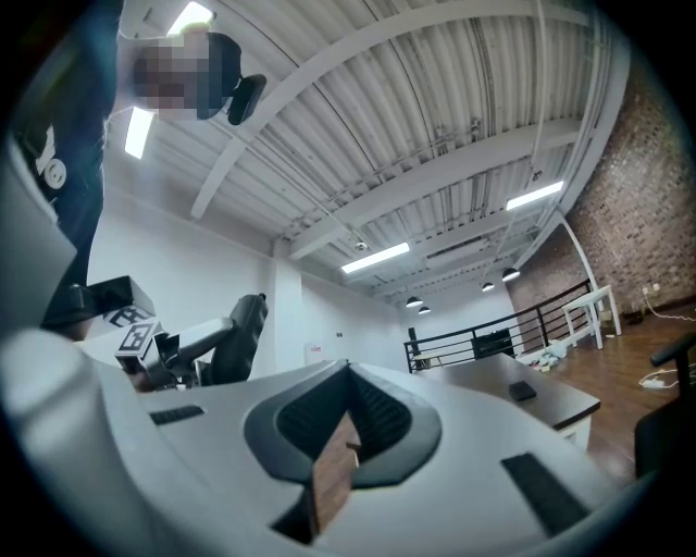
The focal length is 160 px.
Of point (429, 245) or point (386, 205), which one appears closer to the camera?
point (386, 205)

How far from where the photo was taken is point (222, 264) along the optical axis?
6.670 feet

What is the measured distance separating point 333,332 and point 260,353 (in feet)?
5.810

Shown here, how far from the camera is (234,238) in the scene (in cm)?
221.2

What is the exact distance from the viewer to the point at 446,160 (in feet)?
5.386

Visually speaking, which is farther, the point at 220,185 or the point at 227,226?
the point at 227,226

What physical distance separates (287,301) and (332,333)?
149.1cm

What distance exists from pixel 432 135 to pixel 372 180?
0.961 metres

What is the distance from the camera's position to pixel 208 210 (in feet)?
6.214

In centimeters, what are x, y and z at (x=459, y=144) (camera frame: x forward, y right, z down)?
(152.3, 146.6, -174.2)

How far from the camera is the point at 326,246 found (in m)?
3.349

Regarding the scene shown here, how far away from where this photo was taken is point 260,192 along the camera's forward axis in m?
1.951

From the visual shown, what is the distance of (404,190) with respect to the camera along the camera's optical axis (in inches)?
74.20

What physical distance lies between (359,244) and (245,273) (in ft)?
6.091

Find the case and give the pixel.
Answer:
(241, 331)

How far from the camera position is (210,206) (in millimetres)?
1923

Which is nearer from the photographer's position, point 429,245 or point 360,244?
point 360,244

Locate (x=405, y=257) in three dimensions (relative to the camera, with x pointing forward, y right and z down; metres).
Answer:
(3.746, 1.373, -0.469)
